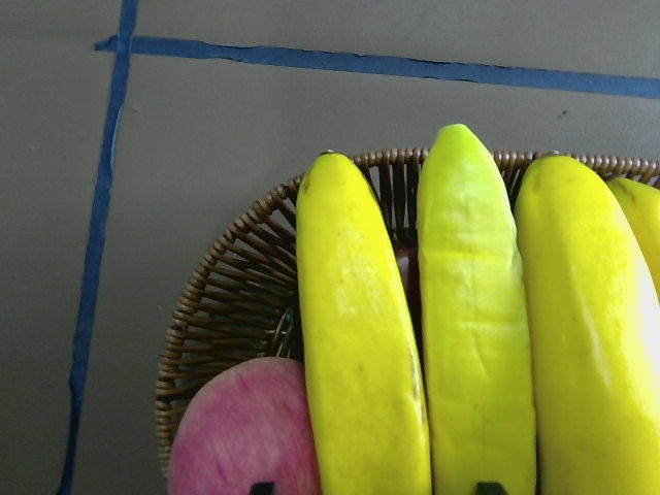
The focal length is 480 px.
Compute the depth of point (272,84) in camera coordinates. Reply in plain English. The camera sees point (272,84) at a depth of 26.3 cm.
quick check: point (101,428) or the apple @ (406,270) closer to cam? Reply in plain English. Comparing point (101,428) with the apple @ (406,270), the nearer to the camera is the apple @ (406,270).
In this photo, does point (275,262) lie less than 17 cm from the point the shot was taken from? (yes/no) no
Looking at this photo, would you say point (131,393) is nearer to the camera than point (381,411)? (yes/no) no
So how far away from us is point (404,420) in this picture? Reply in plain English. In this image, the depth of point (404,420) is roughly 15.0 cm.
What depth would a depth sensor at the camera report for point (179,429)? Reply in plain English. The distance from the camera to point (179,429) comes out to 19.2 cm.
